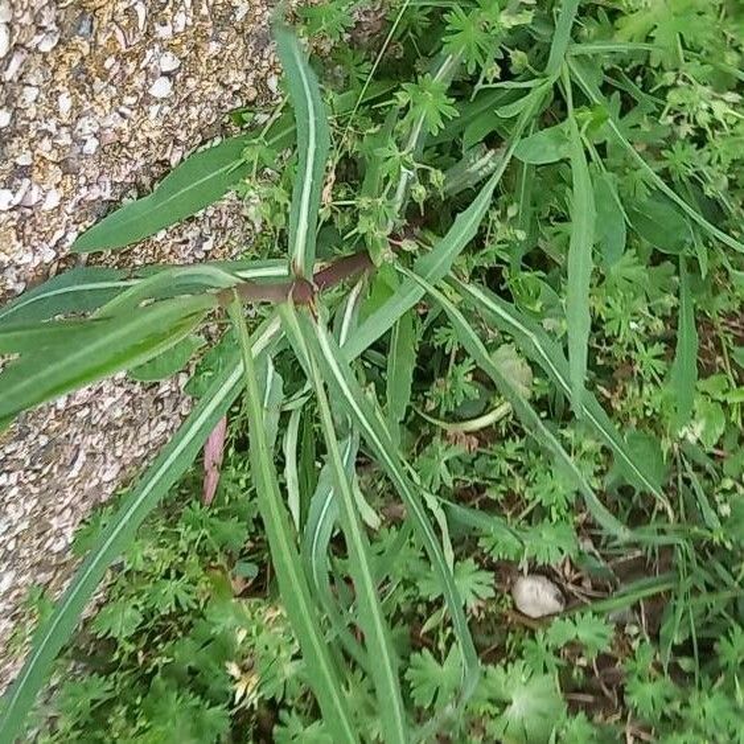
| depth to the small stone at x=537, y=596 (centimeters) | 60.2 |
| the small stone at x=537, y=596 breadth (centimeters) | 1.4 |
